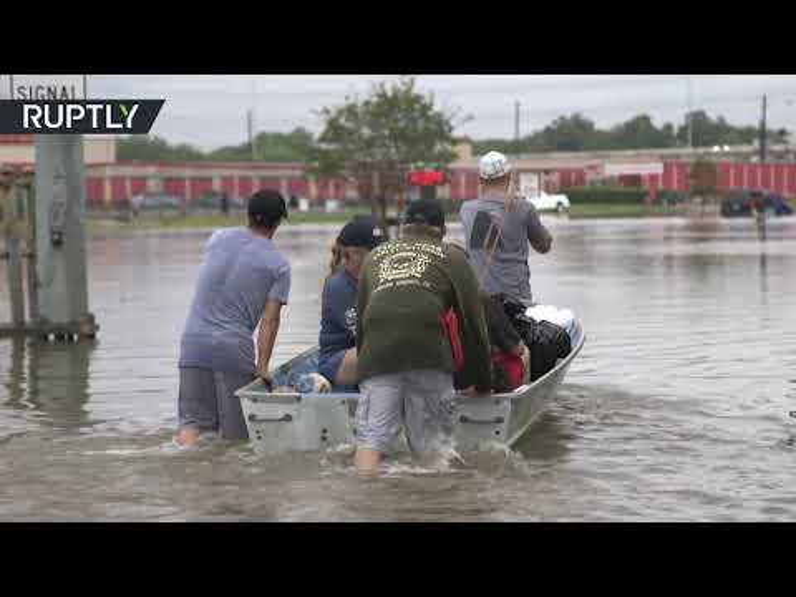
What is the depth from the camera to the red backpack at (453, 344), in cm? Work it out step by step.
Edge pixels: (450, 308), (459, 372)
Real size across the view ≈ 37.2 cm
Apparent size = sqrt((459 - 450)^2 + (372 - 308)^2) = 65 px
Focal length ≈ 1560 px
Distance = focal length * real size / apparent size = 1560 * 37.2 / 65 = 892.8 cm
